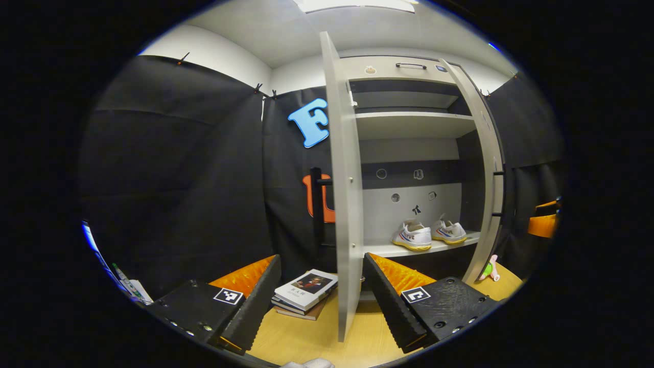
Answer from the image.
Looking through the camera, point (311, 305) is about 492 millimeters away.
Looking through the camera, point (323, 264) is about 1006 millimeters away.
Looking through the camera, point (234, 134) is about 850 millimeters away.
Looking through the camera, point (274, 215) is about 1063 millimeters away.
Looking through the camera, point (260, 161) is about 1041 millimeters away.
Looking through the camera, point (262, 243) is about 969 millimeters away.
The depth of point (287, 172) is 1068 millimeters.
